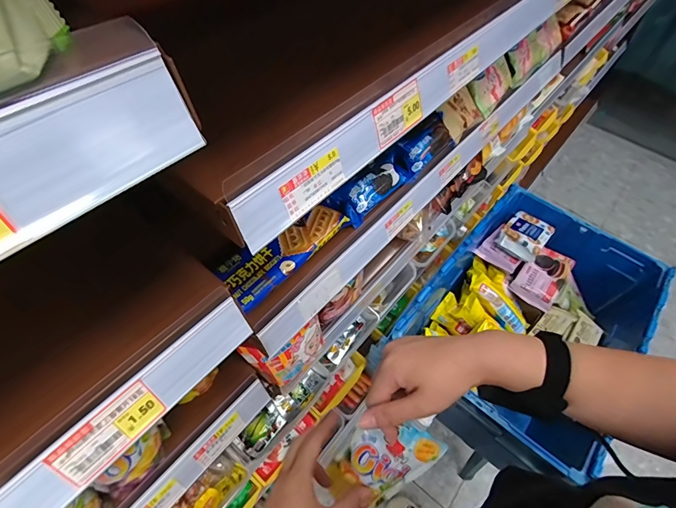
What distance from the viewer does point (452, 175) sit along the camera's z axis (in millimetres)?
631

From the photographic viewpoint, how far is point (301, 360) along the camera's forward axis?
20.56 inches

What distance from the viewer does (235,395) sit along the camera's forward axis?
1.567 feet

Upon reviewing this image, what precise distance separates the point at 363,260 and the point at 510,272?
628mm

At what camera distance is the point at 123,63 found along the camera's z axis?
0.16 metres

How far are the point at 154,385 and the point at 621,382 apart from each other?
384 millimetres

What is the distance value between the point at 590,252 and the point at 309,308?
887 millimetres

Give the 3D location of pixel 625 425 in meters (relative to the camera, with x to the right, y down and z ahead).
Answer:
(0.250, 0.149, 0.338)

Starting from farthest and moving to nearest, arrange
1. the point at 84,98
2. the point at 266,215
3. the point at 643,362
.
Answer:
the point at 643,362 → the point at 266,215 → the point at 84,98

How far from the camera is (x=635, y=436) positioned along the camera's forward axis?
0.34 m

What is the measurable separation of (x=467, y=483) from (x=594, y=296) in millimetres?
736

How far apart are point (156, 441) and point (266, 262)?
0.22m

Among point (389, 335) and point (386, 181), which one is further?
point (389, 335)

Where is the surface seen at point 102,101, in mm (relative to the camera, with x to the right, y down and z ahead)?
(-94, -61, 155)

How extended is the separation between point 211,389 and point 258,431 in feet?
0.58

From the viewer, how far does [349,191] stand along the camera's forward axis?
500 mm

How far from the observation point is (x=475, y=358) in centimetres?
37.6

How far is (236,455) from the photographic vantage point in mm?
570

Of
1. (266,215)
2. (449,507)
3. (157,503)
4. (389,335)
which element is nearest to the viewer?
(266,215)

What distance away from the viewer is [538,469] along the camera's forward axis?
2.270ft

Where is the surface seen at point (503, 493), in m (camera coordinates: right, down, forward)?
(0.214, 0.308, 0.503)

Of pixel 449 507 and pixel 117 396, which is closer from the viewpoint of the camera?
pixel 117 396

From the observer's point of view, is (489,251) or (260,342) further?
(489,251)
